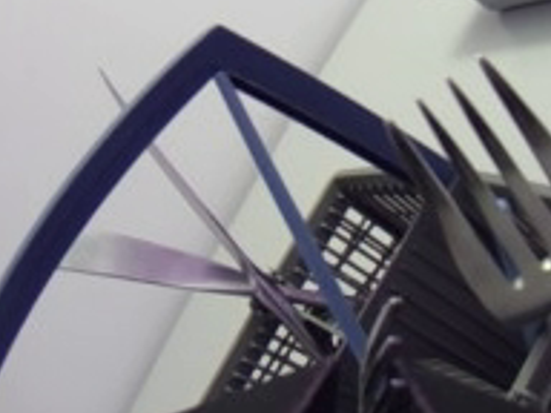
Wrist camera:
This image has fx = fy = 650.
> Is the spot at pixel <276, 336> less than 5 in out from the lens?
nope
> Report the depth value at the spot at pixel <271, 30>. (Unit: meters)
0.751 m
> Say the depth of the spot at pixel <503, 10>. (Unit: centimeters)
47.9 cm
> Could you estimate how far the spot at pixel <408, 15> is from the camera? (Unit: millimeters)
630 mm
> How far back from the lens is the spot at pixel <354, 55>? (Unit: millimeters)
694 mm
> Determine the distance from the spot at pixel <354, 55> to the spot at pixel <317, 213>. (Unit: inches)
18.3 in
